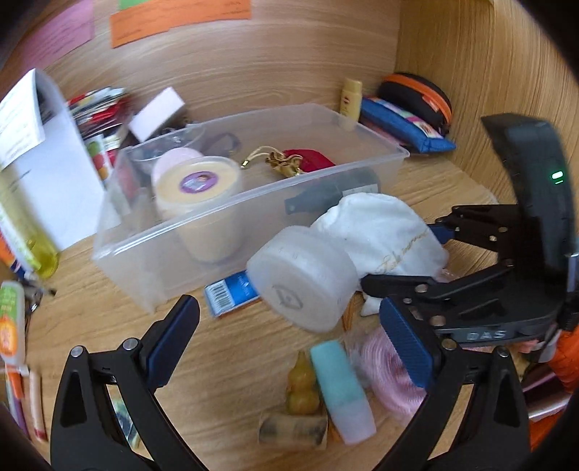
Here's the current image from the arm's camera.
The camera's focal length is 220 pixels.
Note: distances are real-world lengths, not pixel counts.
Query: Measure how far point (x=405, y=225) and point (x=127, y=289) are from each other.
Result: Approximately 20.3 cm.
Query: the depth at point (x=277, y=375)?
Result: About 12.1 cm.
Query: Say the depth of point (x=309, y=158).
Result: The depth is 27.0 cm.
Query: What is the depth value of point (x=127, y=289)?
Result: The camera is 11.7 cm from point (x=127, y=289).
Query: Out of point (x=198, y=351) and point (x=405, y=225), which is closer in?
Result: Point (x=198, y=351), by the look of it.
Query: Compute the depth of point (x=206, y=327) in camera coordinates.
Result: 14.2 cm or so.
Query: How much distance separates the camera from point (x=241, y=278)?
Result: 16.1 cm, roughly.
